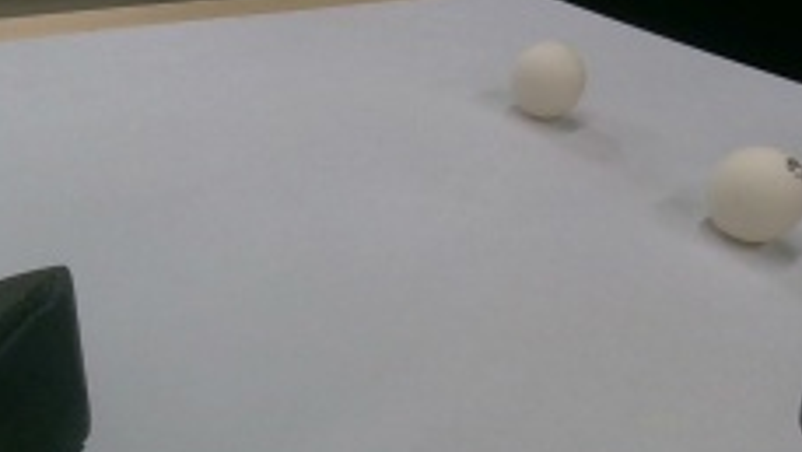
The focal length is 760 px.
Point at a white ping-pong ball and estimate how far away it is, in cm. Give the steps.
Position in the image: (761, 183)
Edges: (759, 148), (759, 240)
Apparent size = 240 - 148 = 92 px
Real size ≈ 3.7 cm
Depth = focal length × real size / apparent size = 760 × 3.7 / 92 = 30.6 cm
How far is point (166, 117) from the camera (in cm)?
34.6
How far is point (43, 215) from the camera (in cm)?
26.3
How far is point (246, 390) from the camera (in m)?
0.206
